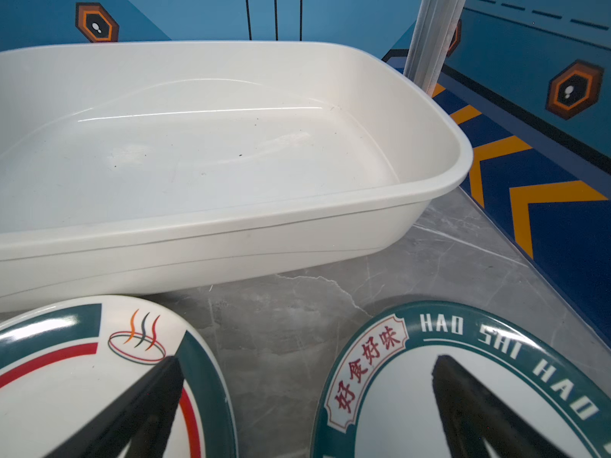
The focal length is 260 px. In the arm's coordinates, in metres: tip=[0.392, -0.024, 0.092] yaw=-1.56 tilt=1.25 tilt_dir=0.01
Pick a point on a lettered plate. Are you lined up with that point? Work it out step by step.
Lettered plate: pixel (392, 384)
Going straight down, the gripper lands at: (299, 418)
Error right in the picture ≈ 0.057 m
Error up in the picture ≈ 0.015 m
Picture right, in the arm's axes = (cos(yaw), sin(yaw)) = (cos(-1.56), sin(-1.56)) = (0.011, -1.000)
Picture up, in the arm's axes = (-sin(yaw), cos(yaw)) = (1.000, 0.011)
Move = error right × picture right + error up × picture up = 0.057 × (0.011, -1.000) + 0.015 × (1.000, 0.011) = (0.016, -0.057) m
Goal = tip + move = (0.392, -0.024) + (0.016, -0.057) = (0.408, -0.081) m
Distance to move = √(0.016² + (-0.057)²) = 0.059 m
Lined up (within 0.02 m)? 0.059 ≥ 0.02, so no
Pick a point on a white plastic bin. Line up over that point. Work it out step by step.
White plastic bin: pixel (150, 167)
Going straight down, the gripper lands at: (299, 418)
Error right in the picture ≈ -0.177 m
Error up in the picture ≈ 0.224 m
Picture right, in the arm's axes = (cos(yaw), sin(yaw)) = (cos(-1.56), sin(-1.56)) = (0.011, -1.000)
Picture up, in the arm's axes = (-sin(yaw), cos(yaw)) = (1.000, 0.011)
Move = error right × picture right + error up × picture up = -0.177 × (0.011, -1.000) + 0.224 × (1.000, 0.011) = (0.222, 0.179) m
Goal = tip + move = (0.392, -0.024) + (0.222, 0.179) = (0.614, 0.155) m
Distance to move = √(0.222² + 0.179²) = 0.285 m
Lined up before moving (within 0.02 m)? 0.285 ≥ 0.02, so no
